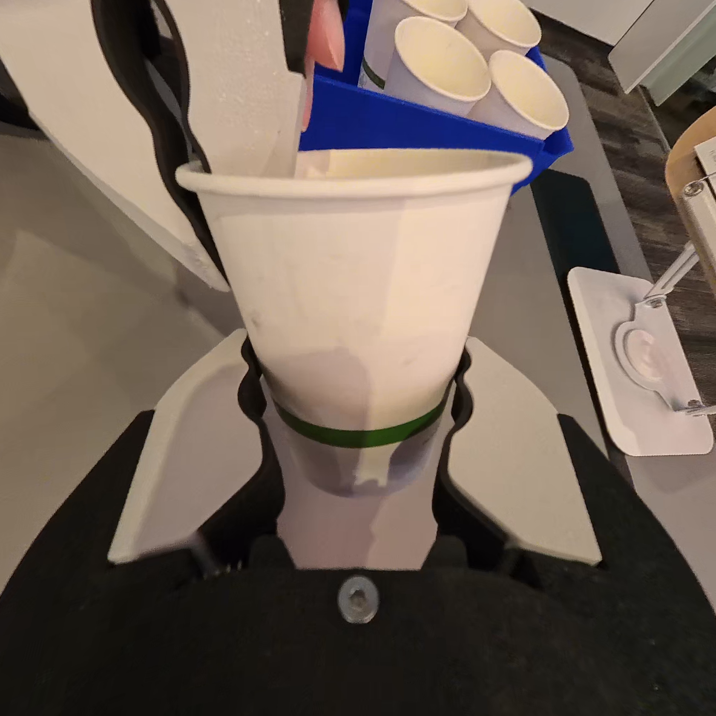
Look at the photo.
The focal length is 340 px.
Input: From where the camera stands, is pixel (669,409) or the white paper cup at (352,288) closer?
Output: white paper cup at (352,288)
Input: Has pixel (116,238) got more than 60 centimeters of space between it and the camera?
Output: no
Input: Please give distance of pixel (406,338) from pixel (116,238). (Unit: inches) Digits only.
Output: 11
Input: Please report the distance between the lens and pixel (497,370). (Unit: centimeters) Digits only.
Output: 10
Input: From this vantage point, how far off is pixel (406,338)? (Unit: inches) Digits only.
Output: 3
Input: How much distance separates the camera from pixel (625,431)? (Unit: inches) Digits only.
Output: 14
